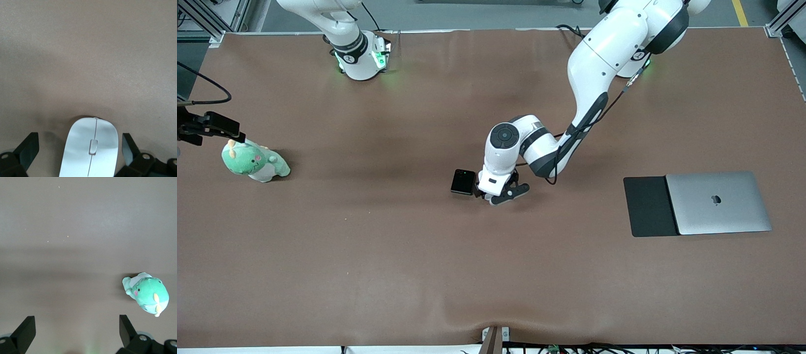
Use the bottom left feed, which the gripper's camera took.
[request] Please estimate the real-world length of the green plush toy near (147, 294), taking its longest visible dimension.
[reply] 14.9 centimetres
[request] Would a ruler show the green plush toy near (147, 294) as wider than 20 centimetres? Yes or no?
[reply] no
